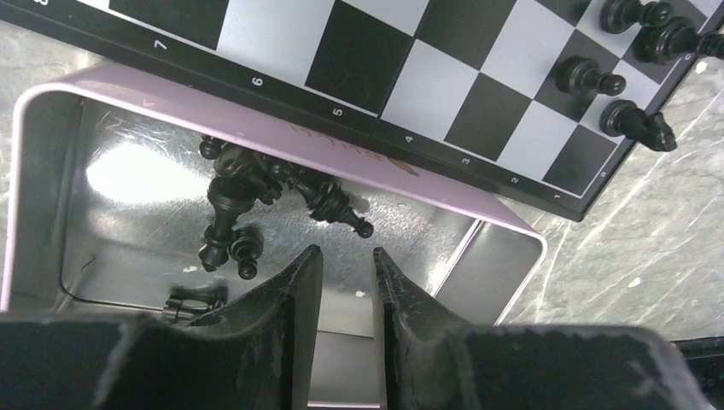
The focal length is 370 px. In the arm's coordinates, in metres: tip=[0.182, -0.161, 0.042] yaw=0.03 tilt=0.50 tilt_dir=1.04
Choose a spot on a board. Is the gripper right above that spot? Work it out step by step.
Board: pixel (416, 77)
Where the gripper would land: (332, 220)
Offset right in the image ≈ 0.034 m
Offset up in the image ≈ 0.063 m
Image right, in the arm's axes = (cos(yaw), sin(yaw)) = (cos(0.03), sin(0.03)) = (1.000, 0.030)
Image up, in the arm's axes = (-sin(yaw), cos(yaw)) = (-0.030, 1.000)
Move = offset right * image right + offset up * image up = 0.034 * (1.000, 0.030) + 0.063 * (-0.030, 1.000) = (0.032, 0.064) m
Target = tip + move = (0.182, -0.161) + (0.032, 0.064) = (0.214, -0.097) m
Distance to move = sqrt(0.032^2 + 0.064^2) = 0.072 m
Lined up (within 0.02 m)? 0.072 >= 0.02, so no
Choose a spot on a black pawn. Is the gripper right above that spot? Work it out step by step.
Black pawn: pixel (581, 79)
Where the gripper would land: (332, 220)
Offset right in the image ≈ 0.105 m
Offset up in the image ≈ 0.062 m
Image right, in the arm's axes = (cos(yaw), sin(yaw)) = (cos(0.03), sin(0.03)) = (1.000, 0.030)
Image up, in the arm's axes = (-sin(yaw), cos(yaw)) = (-0.030, 1.000)
Move = offset right * image right + offset up * image up = 0.105 * (1.000, 0.030) + 0.062 * (-0.030, 1.000) = (0.103, 0.065) m
Target = tip + move = (0.182, -0.161) + (0.103, 0.065) = (0.285, -0.096) m
Distance to move = sqrt(0.103^2 + 0.065^2) = 0.122 m
Lined up (within 0.02 m)? 0.122 >= 0.02, so no
